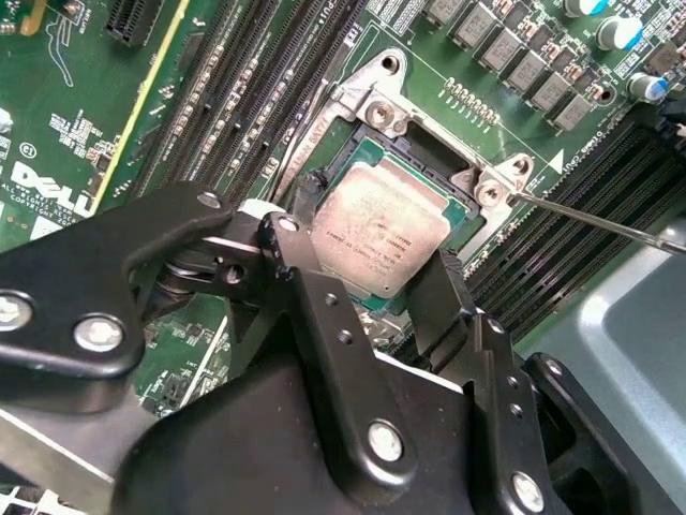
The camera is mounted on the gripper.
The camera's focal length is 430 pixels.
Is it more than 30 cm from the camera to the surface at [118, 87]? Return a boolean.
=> False
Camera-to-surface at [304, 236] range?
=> The surface at [304, 236] sits 11 cm from the camera.
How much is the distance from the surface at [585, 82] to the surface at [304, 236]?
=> Going straight from the surface at [585, 82] to the surface at [304, 236] covers 10 cm.
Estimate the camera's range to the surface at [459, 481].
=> Seen from the camera, the surface at [459, 481] lies at a depth of 7 cm.
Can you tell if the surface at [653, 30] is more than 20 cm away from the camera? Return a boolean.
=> False
